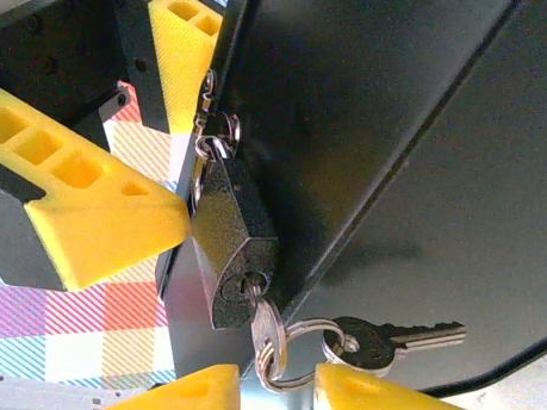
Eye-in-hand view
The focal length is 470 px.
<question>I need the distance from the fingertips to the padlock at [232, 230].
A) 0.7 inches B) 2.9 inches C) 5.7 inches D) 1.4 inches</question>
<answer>D</answer>
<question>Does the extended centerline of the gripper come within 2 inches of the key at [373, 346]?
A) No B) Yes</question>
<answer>B</answer>
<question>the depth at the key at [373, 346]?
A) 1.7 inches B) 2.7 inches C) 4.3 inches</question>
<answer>C</answer>
